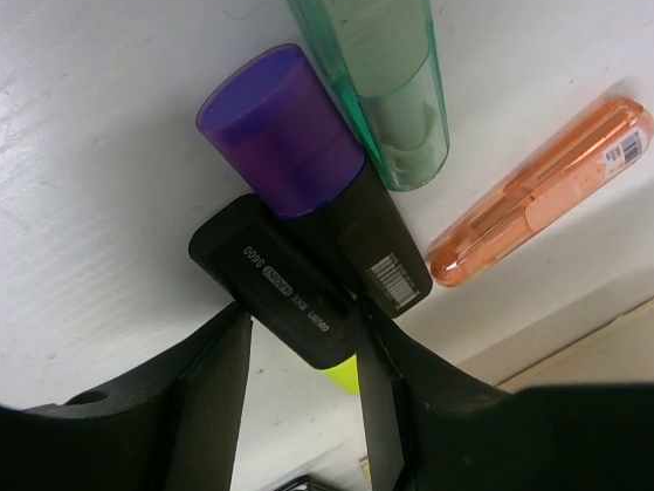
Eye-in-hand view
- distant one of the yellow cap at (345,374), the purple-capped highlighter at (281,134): yellow cap
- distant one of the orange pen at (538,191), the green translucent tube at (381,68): orange pen
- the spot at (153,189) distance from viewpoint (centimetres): 11
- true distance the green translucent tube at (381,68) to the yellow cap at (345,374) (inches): 5
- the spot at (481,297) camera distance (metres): 0.21
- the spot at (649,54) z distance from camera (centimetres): 14
